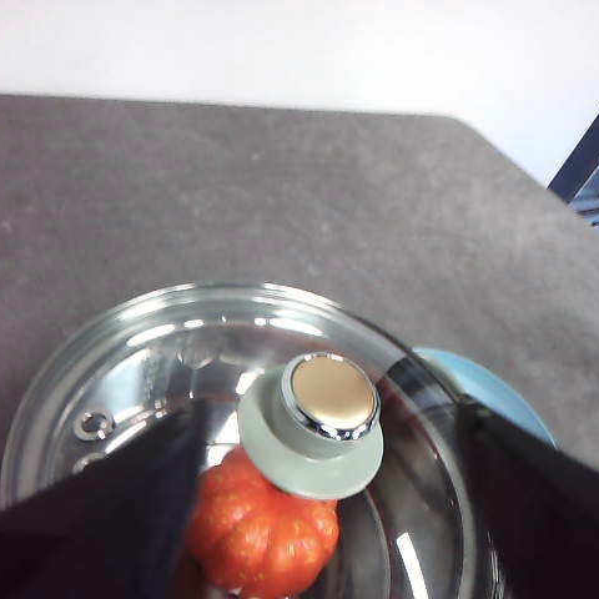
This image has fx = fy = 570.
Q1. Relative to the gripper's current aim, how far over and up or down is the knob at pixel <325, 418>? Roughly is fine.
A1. left 0 centimeters and down 5 centimeters

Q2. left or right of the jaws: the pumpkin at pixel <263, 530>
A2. left

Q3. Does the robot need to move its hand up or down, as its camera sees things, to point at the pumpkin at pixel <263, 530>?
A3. down

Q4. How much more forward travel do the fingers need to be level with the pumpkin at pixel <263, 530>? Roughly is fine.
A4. approx. 10 centimeters

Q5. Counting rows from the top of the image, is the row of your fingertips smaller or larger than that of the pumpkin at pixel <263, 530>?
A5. smaller

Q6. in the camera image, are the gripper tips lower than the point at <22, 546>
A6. no

